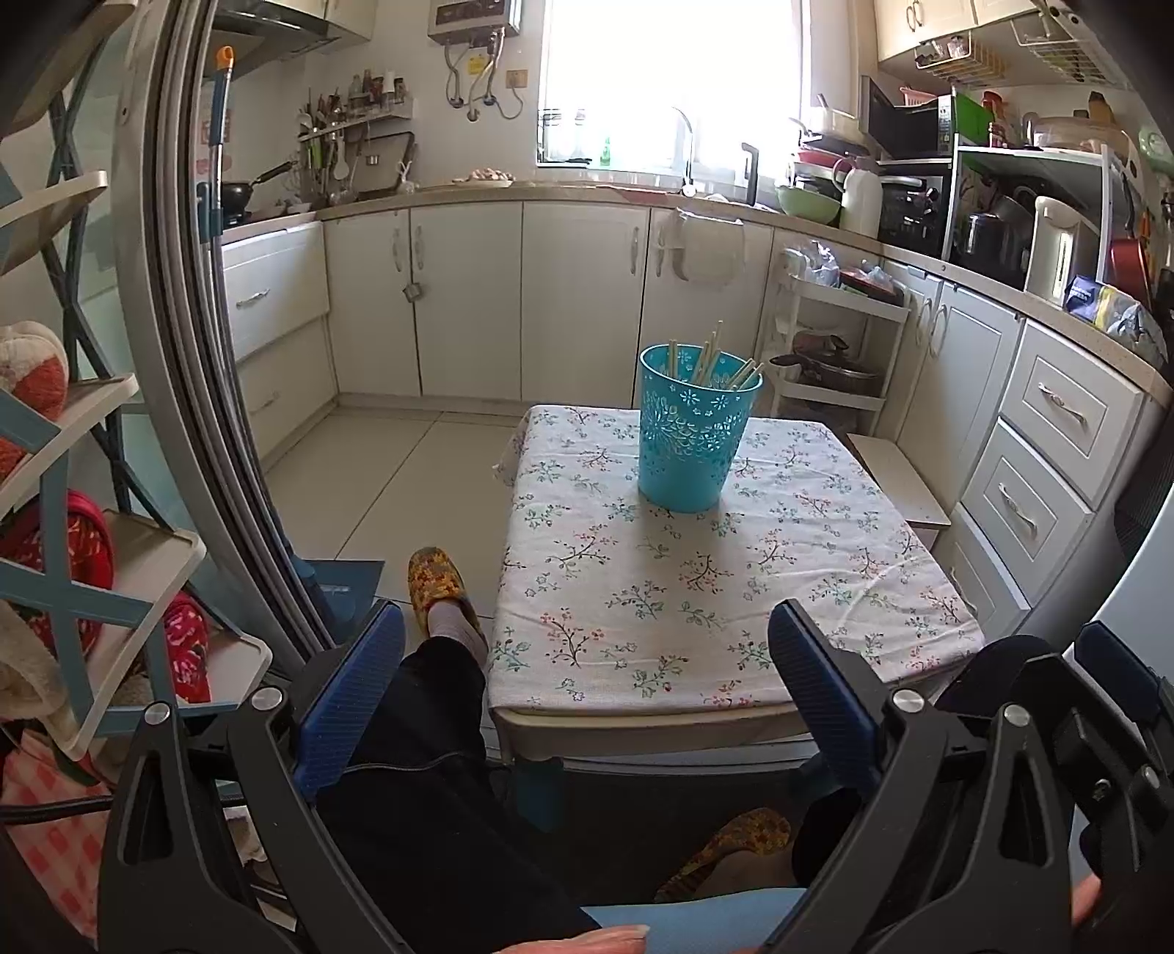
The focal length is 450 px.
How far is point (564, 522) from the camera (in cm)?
47.1
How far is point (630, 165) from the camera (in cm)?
149.8
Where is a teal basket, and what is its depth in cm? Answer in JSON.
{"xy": [690, 428], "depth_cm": 43.1}
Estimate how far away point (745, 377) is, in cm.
46.7
